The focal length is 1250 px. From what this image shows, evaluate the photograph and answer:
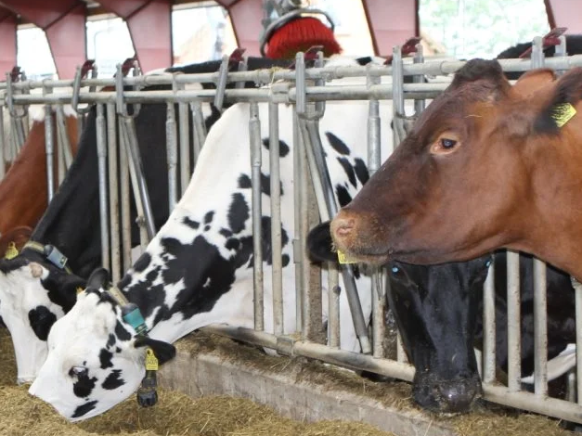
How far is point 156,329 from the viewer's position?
19.1 ft

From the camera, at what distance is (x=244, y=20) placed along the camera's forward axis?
26.4 m

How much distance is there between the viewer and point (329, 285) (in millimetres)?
5619

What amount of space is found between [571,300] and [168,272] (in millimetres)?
1804

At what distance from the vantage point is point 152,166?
709cm

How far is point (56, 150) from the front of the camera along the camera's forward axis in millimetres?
8070

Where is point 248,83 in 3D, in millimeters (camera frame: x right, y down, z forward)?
(-271, -852, 7896)

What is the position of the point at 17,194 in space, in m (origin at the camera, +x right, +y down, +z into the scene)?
(-1.75, -0.15, 7.87)

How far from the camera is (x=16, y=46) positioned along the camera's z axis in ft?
123

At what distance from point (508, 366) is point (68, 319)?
1.97 m

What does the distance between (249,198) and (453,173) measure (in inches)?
85.9

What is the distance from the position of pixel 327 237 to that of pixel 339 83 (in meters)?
2.95

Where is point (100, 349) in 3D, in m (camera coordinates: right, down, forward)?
(-0.85, 0.59, 5.52)

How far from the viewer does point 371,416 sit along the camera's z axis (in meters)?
5.20

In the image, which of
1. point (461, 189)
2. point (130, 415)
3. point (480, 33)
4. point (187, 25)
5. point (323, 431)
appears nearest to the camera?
point (461, 189)

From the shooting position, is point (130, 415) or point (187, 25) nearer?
point (130, 415)

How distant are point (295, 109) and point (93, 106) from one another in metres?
2.15

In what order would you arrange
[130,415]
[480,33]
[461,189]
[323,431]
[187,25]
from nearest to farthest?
[461,189] → [323,431] → [130,415] → [480,33] → [187,25]

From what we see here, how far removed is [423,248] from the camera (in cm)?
401

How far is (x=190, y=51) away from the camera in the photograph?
32.9 m

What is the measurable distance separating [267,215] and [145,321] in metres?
0.83

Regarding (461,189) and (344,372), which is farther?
(344,372)

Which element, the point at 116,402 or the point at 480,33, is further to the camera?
the point at 480,33
